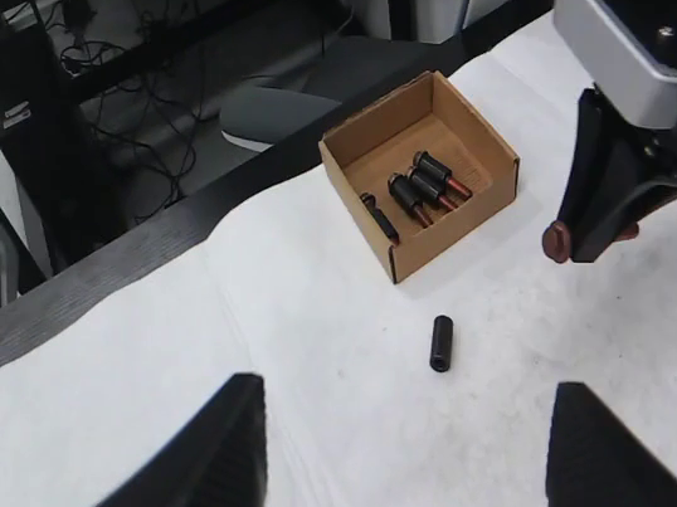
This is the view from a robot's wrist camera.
| width across the box (meters) | 0.151 |
| camera range to the sleeve (meters) | 0.464 |
